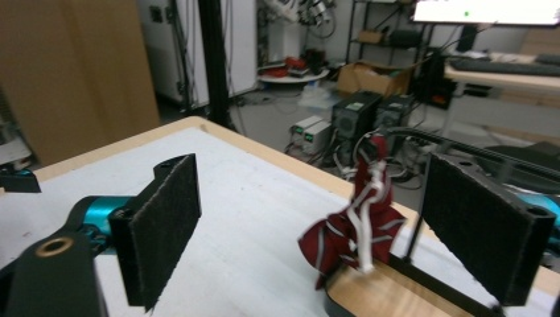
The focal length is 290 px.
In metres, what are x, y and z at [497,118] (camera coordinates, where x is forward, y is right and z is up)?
(1.556, 1.186, 0.216)

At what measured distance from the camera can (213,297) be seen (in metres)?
0.32

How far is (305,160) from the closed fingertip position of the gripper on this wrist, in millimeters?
1651

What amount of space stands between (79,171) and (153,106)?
1.59m

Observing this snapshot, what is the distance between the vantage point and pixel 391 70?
252.3 cm

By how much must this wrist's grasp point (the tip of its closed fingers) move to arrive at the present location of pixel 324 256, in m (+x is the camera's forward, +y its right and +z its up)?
(0.174, 0.035, -0.092)

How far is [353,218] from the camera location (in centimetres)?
28.3

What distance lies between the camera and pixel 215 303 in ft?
1.03

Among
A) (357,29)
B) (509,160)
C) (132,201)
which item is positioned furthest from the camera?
(357,29)

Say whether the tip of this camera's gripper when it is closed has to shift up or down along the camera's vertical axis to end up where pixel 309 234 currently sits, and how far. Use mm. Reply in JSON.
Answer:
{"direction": "down", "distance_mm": 67}

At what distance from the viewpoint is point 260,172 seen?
53.5 cm

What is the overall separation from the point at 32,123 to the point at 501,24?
95.02 inches

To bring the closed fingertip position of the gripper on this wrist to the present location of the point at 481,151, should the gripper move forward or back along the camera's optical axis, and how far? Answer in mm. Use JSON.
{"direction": "forward", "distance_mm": 117}

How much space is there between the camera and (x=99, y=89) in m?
1.71

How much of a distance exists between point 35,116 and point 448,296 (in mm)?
1989

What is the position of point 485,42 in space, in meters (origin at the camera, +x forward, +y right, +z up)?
(2.092, 1.507, 0.844)

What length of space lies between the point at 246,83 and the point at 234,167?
2108 mm

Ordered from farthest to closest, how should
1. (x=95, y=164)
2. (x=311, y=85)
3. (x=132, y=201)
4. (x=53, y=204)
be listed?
(x=311, y=85) → (x=95, y=164) → (x=53, y=204) → (x=132, y=201)

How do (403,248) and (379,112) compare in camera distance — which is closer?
(403,248)

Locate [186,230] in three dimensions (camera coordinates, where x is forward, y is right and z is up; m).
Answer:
(0.085, -0.028, -0.021)

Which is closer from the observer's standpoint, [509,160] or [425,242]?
[509,160]

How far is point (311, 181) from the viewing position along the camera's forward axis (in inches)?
21.35

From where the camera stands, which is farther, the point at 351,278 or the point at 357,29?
the point at 357,29

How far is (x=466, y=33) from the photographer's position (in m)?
1.46

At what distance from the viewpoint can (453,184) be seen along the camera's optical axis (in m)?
0.09

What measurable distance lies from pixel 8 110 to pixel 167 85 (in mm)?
971

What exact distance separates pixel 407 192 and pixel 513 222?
1.64 m
